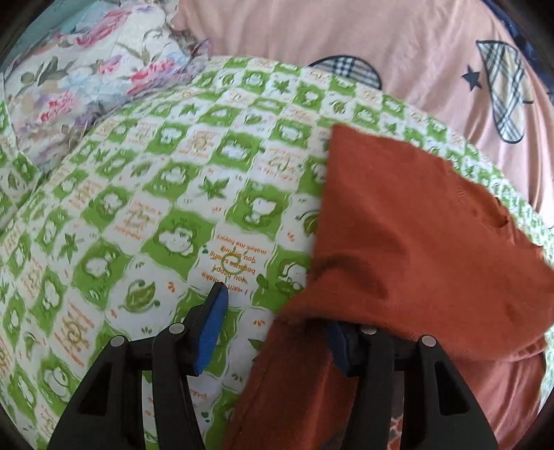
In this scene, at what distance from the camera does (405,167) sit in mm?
185

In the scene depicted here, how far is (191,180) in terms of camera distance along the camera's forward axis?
6.41 inches

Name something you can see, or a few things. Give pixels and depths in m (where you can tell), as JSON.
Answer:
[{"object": "sweater", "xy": [416, 249], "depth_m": 0.130}, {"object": "floral cloth", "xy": [87, 87]}]

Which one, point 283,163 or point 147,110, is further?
point 147,110

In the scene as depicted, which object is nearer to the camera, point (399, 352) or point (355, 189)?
point (399, 352)

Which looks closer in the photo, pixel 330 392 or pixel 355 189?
pixel 330 392

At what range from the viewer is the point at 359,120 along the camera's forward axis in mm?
239

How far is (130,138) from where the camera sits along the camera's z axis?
0.618ft

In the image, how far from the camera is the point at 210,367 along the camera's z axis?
93 mm

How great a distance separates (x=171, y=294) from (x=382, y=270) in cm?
11.8

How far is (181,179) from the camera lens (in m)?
0.163

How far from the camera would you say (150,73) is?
0.222 metres

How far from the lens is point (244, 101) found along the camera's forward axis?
224 millimetres

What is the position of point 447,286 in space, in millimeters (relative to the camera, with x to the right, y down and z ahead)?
(133, 41, 118)

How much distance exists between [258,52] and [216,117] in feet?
0.615

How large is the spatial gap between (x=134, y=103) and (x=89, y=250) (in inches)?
9.59

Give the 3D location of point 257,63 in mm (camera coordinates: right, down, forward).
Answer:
(-23, -251, 245)

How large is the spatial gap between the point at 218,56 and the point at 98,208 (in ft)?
1.039
